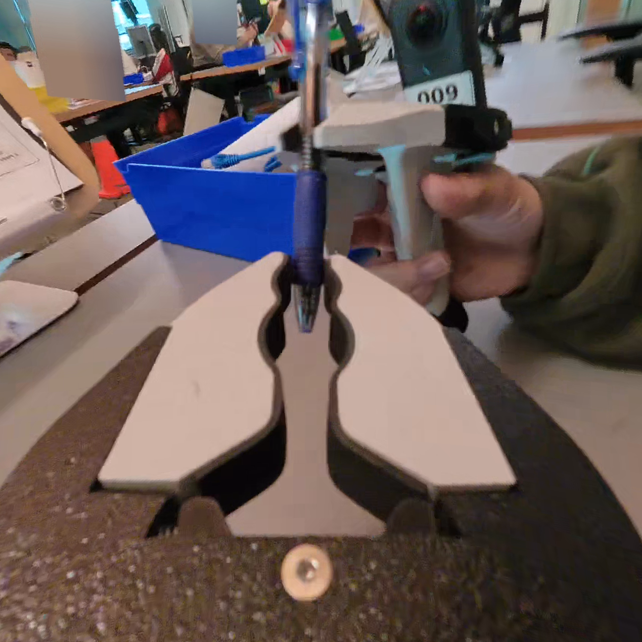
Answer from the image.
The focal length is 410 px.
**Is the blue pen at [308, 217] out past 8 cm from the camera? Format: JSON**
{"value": true}

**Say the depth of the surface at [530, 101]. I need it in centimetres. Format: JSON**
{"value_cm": 72.9}

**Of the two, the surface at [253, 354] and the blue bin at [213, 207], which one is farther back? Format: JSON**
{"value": "blue bin at [213, 207]"}

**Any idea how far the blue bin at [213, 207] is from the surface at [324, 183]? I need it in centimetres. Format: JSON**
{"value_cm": 28.7}

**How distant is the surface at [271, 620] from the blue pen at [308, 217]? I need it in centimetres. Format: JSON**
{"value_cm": 10.7}

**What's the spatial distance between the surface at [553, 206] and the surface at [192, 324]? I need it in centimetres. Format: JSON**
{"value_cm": 21.4}

